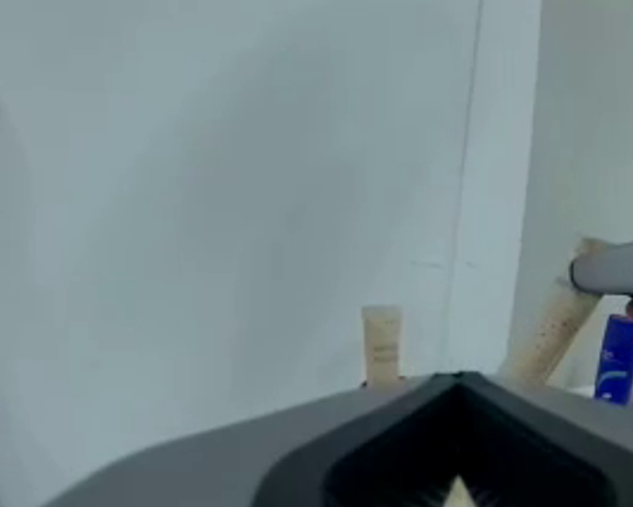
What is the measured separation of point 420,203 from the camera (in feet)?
1.444

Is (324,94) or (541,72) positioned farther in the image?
(541,72)

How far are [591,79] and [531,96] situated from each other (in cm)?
26.7

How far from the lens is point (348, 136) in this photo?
0.444m

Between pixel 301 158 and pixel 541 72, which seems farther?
pixel 541 72

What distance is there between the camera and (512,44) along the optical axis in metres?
0.388

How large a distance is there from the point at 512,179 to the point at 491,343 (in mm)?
231

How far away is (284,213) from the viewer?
469 mm

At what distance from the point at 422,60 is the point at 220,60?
270 millimetres

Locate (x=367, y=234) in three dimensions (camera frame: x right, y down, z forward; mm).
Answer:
(63, -24, 456)

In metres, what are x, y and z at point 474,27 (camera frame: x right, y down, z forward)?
(0.197, -0.310, 0.395)

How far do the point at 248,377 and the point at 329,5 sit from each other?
50.8 centimetres

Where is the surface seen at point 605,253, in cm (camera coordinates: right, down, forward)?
(16.6, 0.5, 16.5)

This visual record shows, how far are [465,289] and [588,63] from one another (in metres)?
0.520

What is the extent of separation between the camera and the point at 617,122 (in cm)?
49.2

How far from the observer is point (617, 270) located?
0.517 feet

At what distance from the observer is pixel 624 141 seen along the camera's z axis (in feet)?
1.622

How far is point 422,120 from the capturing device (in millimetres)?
426

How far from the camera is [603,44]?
18.65 inches

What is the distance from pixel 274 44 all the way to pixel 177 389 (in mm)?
485
